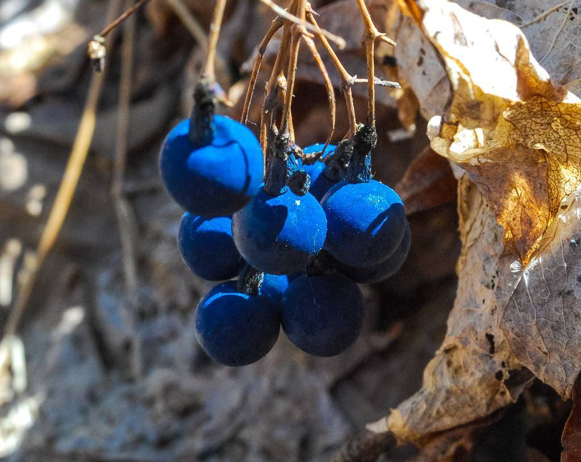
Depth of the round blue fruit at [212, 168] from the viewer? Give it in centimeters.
Somewhere near 7.3 cm.
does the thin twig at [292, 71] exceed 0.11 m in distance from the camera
No
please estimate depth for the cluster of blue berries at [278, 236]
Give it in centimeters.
Its depth is about 7.9 cm.
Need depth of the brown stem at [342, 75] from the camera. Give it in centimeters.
Its depth is about 8.4 cm.
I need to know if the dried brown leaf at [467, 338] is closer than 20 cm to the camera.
Yes
